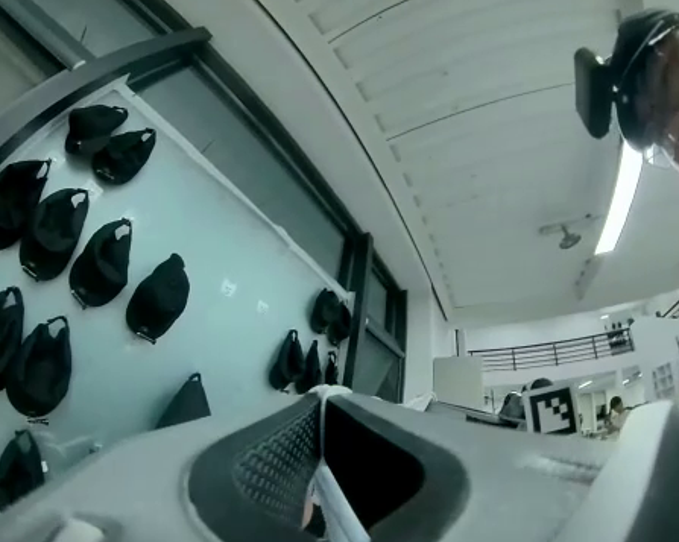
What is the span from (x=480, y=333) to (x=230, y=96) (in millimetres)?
8448

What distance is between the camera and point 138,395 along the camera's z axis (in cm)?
46.4

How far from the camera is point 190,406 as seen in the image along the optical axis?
50.7 centimetres

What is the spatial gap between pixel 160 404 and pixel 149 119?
99.4cm

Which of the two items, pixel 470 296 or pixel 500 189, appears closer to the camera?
pixel 500 189

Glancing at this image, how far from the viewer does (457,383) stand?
5.613 ft

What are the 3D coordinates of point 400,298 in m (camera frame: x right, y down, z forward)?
(0.666, 0.296, 2.478)

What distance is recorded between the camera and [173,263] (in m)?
0.572

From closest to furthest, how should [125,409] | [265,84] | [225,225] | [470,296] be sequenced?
[125,409] < [225,225] < [265,84] < [470,296]

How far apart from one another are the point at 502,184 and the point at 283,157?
1.664 m

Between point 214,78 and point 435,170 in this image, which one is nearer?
point 214,78

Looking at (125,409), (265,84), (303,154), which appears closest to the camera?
(125,409)

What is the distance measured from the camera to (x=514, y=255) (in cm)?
220.6

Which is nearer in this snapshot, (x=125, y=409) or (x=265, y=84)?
(x=125, y=409)

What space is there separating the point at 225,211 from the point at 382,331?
4.438 ft

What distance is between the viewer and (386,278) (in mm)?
2338

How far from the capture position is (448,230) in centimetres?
210.7

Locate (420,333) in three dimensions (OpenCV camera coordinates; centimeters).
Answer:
(79.6, 60.8, 217.1)

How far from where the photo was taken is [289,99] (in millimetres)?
1079

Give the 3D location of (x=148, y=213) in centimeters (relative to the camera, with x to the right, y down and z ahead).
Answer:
(-61.2, -19.3, 59.4)

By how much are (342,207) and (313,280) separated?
68.0cm

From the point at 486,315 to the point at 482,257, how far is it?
128.6 centimetres

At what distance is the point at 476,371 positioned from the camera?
168.3 centimetres
